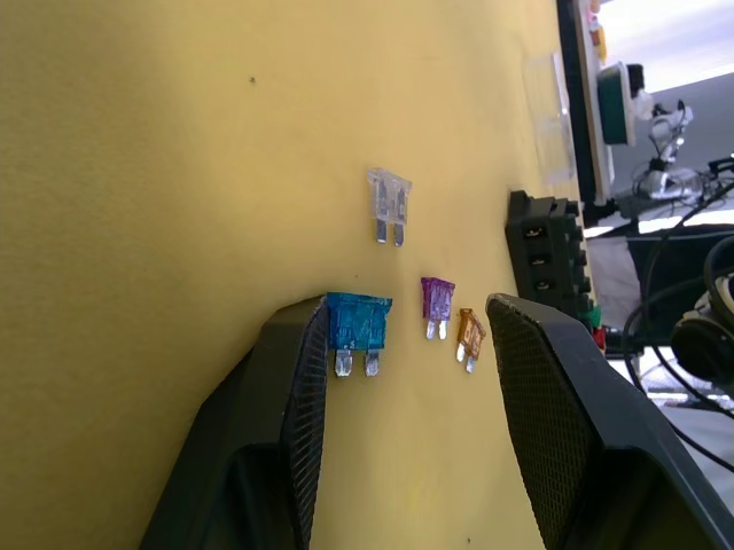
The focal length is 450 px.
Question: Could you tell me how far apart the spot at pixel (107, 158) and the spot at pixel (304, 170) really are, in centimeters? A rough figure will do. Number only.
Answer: 4

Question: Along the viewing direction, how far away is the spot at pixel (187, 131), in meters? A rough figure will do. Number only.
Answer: 0.08

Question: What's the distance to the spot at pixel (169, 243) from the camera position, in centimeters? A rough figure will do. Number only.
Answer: 7

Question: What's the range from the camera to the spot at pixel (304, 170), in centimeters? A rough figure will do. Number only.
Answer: 10

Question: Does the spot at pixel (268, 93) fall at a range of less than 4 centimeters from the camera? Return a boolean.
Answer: False

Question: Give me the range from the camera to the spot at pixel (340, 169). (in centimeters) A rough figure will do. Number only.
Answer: 11

